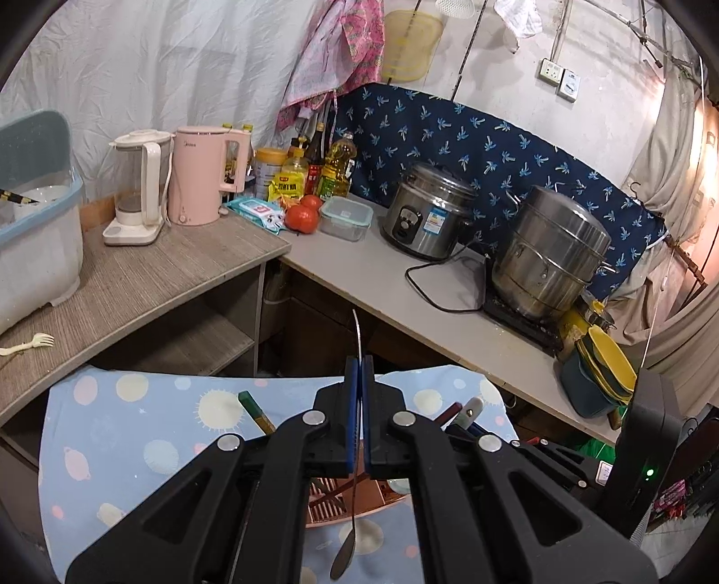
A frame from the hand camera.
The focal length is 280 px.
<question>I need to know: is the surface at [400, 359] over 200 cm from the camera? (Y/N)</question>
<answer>N.</answer>
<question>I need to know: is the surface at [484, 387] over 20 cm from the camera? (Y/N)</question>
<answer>Y.</answer>
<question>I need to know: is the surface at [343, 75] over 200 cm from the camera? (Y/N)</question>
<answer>N.</answer>
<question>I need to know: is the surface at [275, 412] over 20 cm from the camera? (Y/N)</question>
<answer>Y.</answer>
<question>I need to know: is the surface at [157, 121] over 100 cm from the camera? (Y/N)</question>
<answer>N.</answer>
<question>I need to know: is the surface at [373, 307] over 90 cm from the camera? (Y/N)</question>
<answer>N.</answer>
